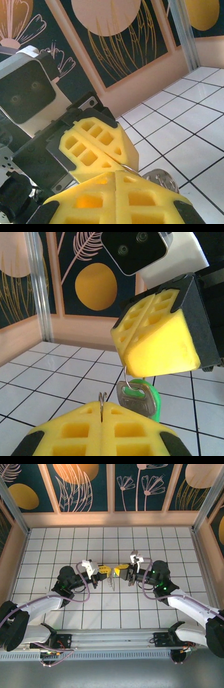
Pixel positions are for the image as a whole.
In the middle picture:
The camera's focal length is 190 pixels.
The camera sees the spot at (125, 242) at a depth of one hundred forty millimetres.
Measured in 3D, the distance from the spot at (185, 306) to the spot at (107, 387) is four hundred thirty-two millimetres.
The z-distance from the camera to the spot at (107, 387) is five hundred seven millimetres.
